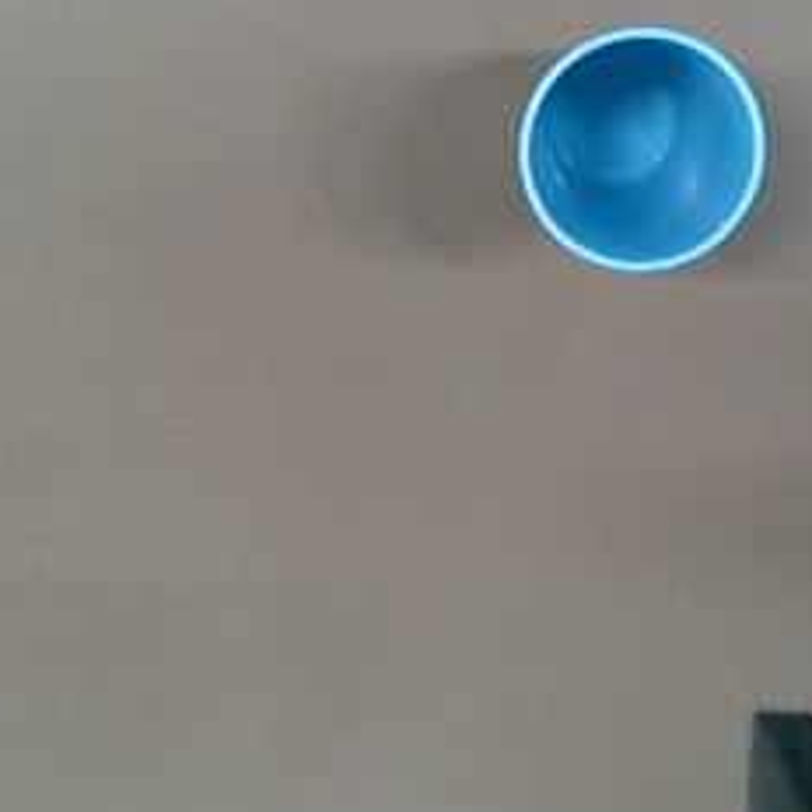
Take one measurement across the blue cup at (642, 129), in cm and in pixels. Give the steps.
Actual size ~ 8.7 cm
Endpoints: (642, 29), (642, 271)
Size in the image = 271 - 29 = 242 px
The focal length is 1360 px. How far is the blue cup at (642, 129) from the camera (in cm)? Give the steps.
Depth = focal length * actual size / size in the image = 1360 * 8.7 / 242 = 48.9 cm
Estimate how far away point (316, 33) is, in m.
0.54
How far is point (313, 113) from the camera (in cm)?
54.2
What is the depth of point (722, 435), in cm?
56.2
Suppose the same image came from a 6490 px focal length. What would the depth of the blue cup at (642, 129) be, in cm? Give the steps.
Depth = focal length * actual size / size in the image = 6490 * 8.7 / 242 = 233.3 cm
